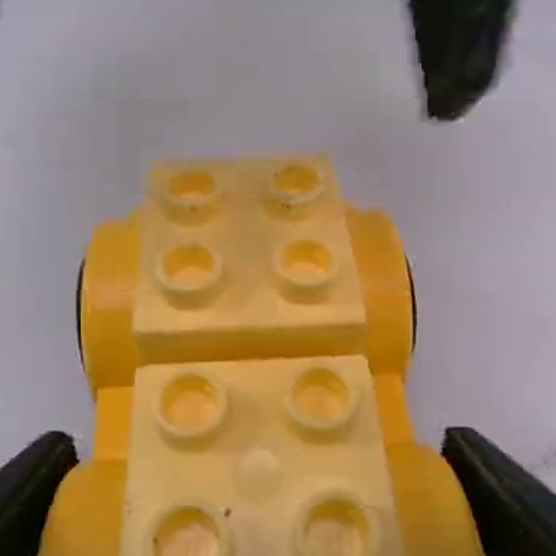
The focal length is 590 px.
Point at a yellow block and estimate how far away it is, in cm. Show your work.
Pixel: (262, 492)
Edge pixels: (129, 478), (387, 478)
Size in pixels = 387 - 129 = 258 px
Physical size: about 3.0 cm
Distance = focal length * physical size / size in pixels = 590 * 3.0 / 258 = 6.9 cm
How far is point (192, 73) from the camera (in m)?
0.19
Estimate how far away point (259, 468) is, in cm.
6.7
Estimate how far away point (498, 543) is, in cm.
7.2
